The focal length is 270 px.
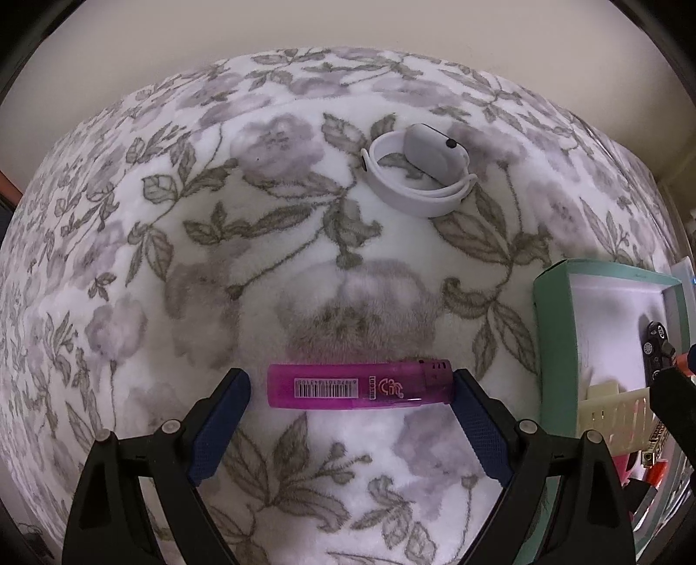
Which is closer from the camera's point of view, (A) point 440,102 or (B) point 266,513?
(B) point 266,513

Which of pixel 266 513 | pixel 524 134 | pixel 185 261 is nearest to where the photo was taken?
pixel 266 513

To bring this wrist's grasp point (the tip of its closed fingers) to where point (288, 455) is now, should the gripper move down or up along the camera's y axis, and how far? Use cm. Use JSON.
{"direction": "down", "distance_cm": 3.7}

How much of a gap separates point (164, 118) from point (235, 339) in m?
0.252

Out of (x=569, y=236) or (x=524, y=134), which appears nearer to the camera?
(x=569, y=236)

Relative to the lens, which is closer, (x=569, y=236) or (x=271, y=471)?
(x=271, y=471)

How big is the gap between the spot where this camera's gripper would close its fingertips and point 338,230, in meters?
0.070

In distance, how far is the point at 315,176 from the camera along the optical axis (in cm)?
14.4

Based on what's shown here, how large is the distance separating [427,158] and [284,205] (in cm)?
8.6

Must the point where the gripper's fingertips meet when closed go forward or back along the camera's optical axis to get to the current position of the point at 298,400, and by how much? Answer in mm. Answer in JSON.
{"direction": "back", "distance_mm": 27}

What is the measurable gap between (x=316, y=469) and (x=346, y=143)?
7.27 inches

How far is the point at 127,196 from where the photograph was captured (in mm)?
150

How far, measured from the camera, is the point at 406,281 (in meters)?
0.127

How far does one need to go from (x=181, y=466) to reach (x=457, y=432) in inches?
4.44

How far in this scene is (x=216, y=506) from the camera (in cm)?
9.5

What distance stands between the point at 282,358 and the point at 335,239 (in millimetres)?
64

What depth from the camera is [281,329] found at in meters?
0.121

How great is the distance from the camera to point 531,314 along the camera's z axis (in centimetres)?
12.1

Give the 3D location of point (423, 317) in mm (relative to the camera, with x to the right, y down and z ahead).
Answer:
(36, 9, 122)

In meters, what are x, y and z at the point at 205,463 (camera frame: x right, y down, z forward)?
(-0.045, 0.053, 0.065)

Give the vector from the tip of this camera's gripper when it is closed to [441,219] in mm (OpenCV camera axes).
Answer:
(52, -78, 6)

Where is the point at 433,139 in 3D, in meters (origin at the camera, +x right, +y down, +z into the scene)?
(0.045, -0.084, 0.118)

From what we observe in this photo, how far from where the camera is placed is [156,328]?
12.1 cm

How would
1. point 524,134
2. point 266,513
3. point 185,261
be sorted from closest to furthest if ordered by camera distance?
point 266,513, point 185,261, point 524,134

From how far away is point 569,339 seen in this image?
90 mm

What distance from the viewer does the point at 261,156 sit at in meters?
0.151

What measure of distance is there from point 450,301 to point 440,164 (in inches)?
3.00
